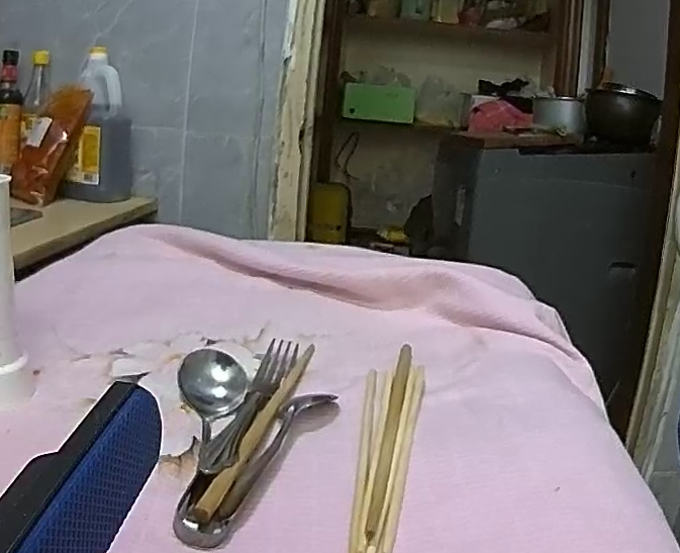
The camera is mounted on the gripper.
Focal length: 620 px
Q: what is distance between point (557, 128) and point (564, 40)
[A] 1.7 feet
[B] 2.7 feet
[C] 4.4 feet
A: [B] 2.7 feet
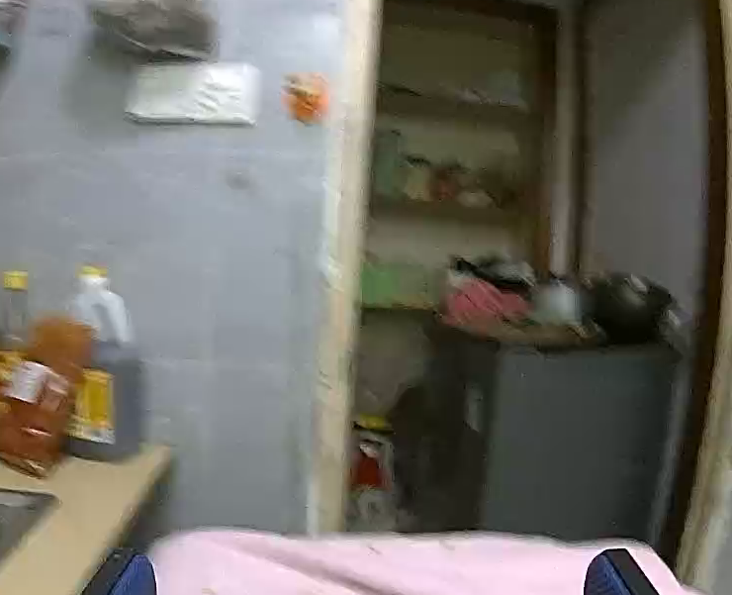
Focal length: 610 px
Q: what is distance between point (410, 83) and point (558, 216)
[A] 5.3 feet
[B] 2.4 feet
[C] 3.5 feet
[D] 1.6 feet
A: [B] 2.4 feet
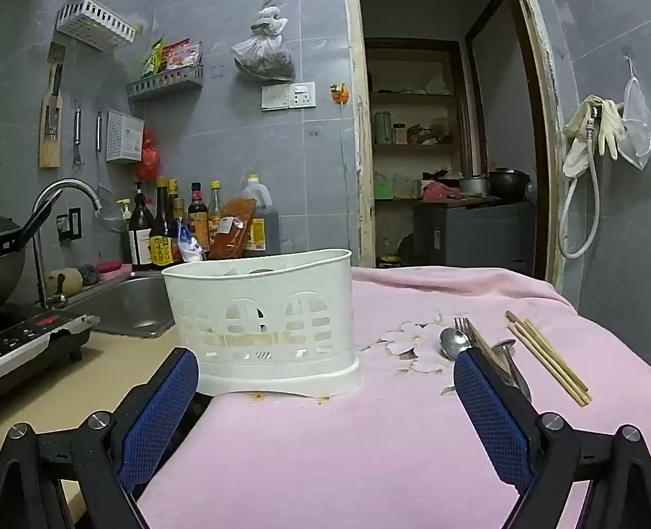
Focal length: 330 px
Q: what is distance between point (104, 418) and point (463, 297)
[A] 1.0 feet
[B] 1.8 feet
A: [B] 1.8 feet
